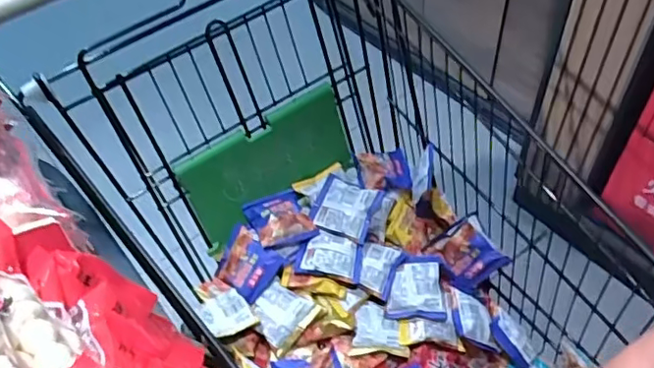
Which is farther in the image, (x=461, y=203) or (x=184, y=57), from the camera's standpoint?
(x=461, y=203)

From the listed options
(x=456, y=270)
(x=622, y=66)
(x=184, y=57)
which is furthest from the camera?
(x=622, y=66)

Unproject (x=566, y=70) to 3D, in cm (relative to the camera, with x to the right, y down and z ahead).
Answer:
(45.4, -21.5, 112.8)

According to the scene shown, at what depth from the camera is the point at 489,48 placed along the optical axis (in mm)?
1583

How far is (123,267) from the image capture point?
0.75 meters

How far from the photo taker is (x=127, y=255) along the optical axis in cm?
75.4

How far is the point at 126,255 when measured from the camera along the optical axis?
0.75m

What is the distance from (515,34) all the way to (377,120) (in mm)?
716

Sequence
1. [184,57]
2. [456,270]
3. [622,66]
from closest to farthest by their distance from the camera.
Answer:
[184,57]
[456,270]
[622,66]

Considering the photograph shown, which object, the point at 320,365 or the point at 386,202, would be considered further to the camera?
the point at 386,202

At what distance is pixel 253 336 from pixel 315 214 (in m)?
0.19

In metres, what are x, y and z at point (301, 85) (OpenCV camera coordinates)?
(-0.035, -0.139, 0.838)

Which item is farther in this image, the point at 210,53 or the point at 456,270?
the point at 456,270

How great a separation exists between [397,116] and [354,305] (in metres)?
0.30

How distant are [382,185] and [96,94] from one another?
1.363 ft

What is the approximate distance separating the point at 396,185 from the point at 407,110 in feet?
0.39

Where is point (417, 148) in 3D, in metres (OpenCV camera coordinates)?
(0.141, -0.055, 0.920)

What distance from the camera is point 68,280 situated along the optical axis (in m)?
0.29

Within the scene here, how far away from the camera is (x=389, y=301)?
81.8cm

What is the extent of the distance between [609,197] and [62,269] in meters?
1.19

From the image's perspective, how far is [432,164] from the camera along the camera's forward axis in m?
0.87

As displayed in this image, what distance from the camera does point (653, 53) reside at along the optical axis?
0.99m

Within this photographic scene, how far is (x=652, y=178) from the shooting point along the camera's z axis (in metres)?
1.15
